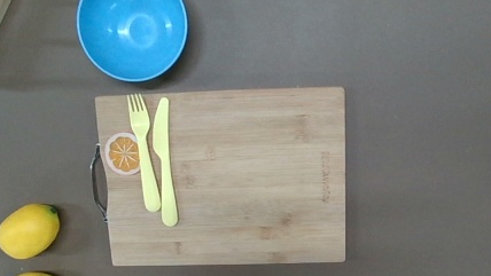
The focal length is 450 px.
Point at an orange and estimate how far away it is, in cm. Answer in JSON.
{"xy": [122, 147], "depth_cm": 59.3}
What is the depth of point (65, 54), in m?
0.590
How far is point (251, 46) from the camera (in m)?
0.579
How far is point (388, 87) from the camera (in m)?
0.583
